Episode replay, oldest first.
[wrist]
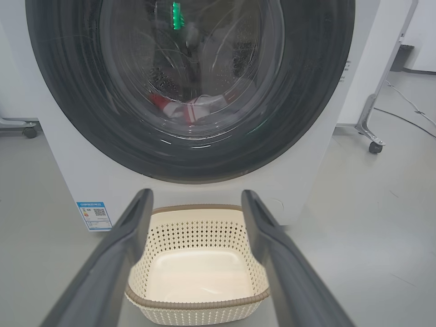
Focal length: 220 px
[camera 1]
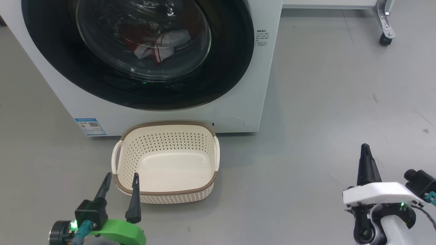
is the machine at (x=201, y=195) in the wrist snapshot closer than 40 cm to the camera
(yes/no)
no
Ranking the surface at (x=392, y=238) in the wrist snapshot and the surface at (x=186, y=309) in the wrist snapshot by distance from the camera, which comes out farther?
surface at (x=392, y=238) in the wrist snapshot
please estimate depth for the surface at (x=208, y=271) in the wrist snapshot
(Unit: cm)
51.0
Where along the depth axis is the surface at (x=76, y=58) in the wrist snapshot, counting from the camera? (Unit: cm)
32.4
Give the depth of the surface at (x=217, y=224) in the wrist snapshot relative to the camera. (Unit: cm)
52.6
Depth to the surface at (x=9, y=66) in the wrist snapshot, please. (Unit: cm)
82.0
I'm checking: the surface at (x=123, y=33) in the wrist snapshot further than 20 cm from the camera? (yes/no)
yes
